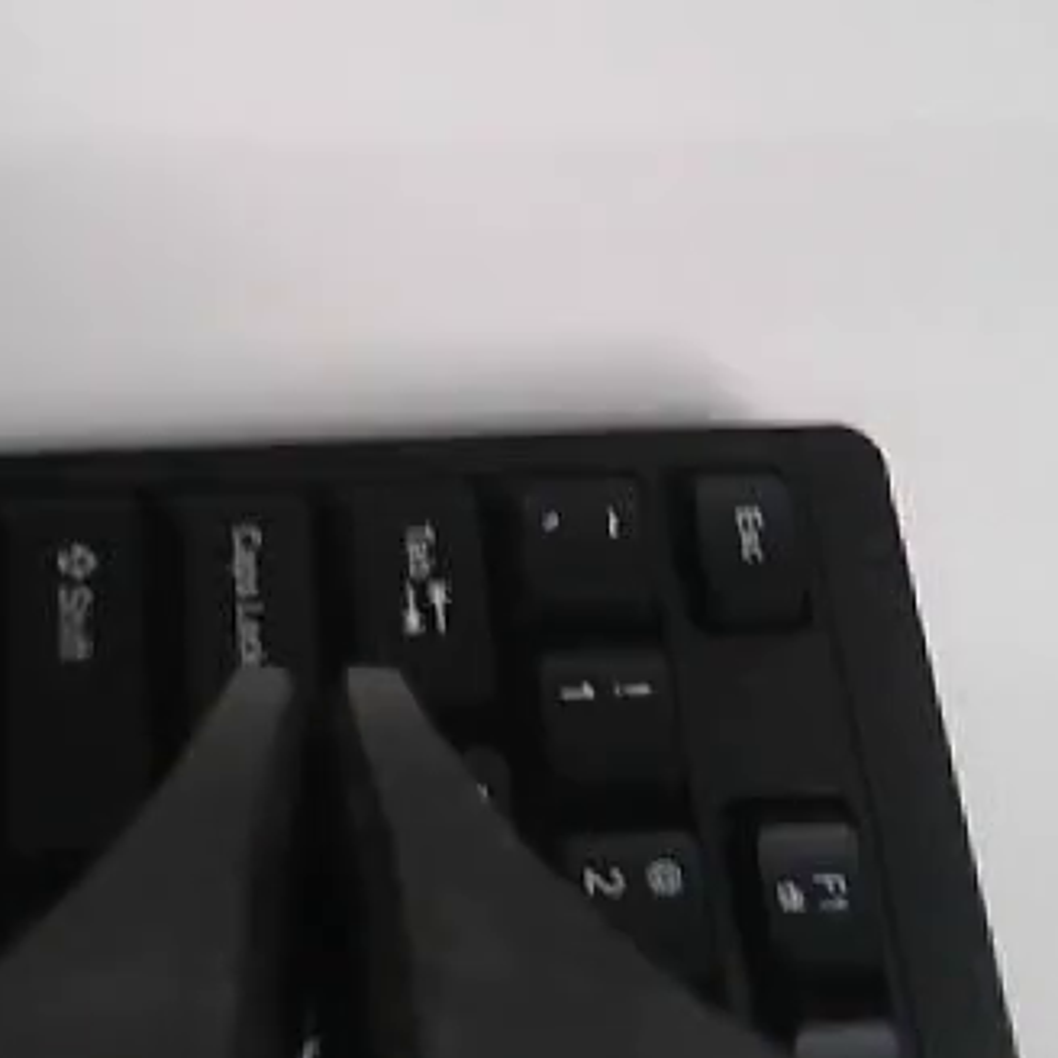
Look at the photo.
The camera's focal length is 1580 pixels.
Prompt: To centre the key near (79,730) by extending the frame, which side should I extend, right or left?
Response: left

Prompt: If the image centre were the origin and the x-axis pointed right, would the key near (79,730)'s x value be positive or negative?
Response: negative

